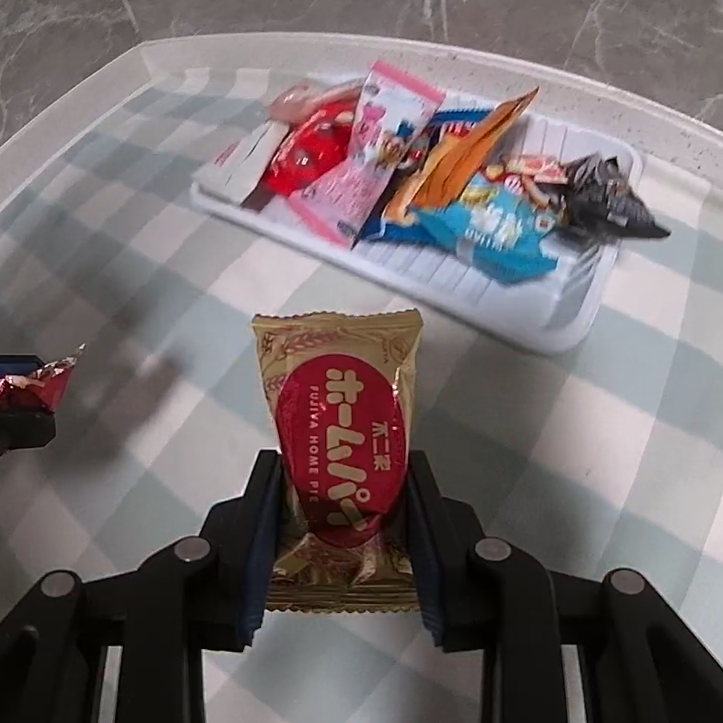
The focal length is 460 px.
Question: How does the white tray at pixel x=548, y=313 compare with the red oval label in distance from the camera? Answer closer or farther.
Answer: farther

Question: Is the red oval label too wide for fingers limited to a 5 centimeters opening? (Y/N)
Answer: N

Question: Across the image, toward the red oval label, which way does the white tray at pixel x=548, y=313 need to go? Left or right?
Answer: left

